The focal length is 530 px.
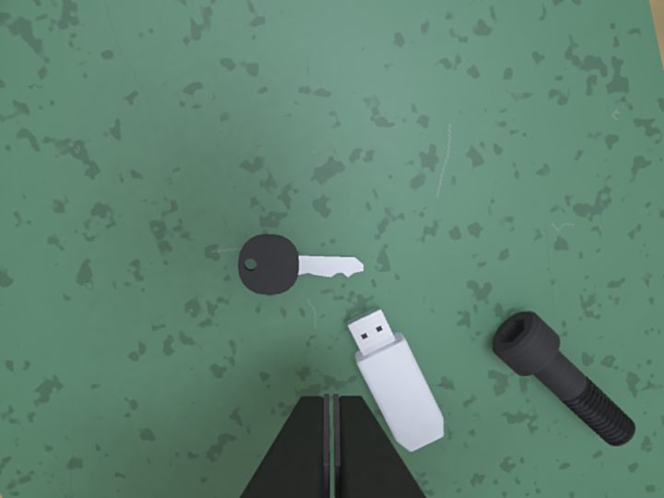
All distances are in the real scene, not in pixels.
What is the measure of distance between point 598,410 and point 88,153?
181 millimetres

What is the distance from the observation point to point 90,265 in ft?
0.552

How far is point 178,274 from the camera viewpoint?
17.1 centimetres

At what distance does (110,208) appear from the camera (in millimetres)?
165

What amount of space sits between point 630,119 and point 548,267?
54mm

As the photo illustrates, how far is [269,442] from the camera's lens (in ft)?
0.603

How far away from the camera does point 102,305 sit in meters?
0.171

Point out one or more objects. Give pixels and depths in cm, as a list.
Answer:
- USB stick (396, 381): 17.2 cm
- key (286, 265): 17.0 cm
- bolt (559, 374): 17.0 cm

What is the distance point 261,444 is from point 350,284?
0.064 meters

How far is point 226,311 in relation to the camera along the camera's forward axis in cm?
17.4

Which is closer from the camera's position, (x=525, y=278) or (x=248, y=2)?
(x=248, y=2)

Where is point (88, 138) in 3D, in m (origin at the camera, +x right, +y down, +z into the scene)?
(-0.073, -0.033, 0.161)

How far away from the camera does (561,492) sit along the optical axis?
0.642ft

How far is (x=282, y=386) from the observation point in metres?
0.180

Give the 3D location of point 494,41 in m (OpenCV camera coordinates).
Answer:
(0.050, -0.064, 0.164)

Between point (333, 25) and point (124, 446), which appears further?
point (124, 446)
